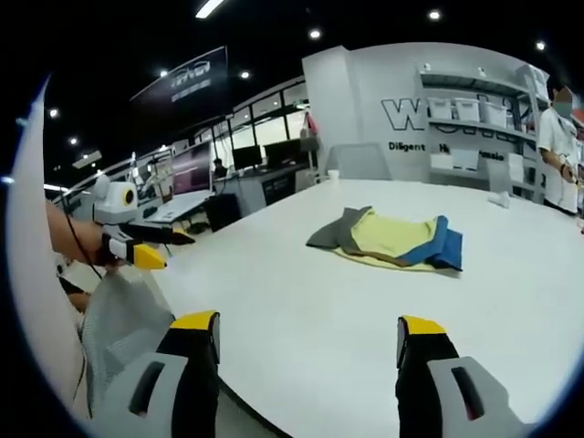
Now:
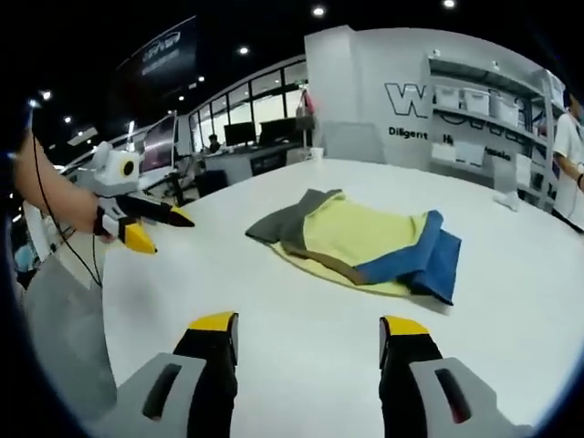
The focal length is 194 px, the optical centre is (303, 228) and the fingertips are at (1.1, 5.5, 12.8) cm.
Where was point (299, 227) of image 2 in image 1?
[350, 235]
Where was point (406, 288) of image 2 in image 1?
[432, 266]
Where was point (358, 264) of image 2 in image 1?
[398, 255]
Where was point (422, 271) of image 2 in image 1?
[440, 254]
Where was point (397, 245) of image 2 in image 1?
[420, 241]
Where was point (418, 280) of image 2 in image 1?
[438, 258]
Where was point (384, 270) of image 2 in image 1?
[416, 257]
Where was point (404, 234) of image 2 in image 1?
[423, 234]
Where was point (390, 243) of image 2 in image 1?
[415, 240]
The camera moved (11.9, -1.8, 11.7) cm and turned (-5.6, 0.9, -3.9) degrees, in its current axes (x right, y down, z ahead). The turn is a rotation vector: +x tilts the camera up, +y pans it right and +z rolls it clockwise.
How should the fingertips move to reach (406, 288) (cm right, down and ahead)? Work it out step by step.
Match in image 1: (432, 266)
Lens distortion: too large to triangulate
Depth by eye ≈ 22.2 cm
Right of the camera ≈ 13.7 cm
Down from the camera ≈ 7.9 cm
Offset = (right, down, depth) - fingertips = (13.7, 7.9, 22.2) - (1.1, 5.5, 12.8) = (12.6, 2.4, 9.4) cm
Is that point where the fingertips would close? no
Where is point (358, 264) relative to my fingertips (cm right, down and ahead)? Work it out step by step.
Match in image 1: (398, 255)
Lens distortion: too large to triangulate
Depth by eye ≈ 27.4 cm
Right of the camera ≈ 8.1 cm
Down from the camera ≈ 5.3 cm
Offset = (right, down, depth) - fingertips = (8.1, 5.3, 27.4) - (1.1, 5.5, 12.8) = (7.0, -0.2, 14.6) cm
Is that point where the fingertips would close? no
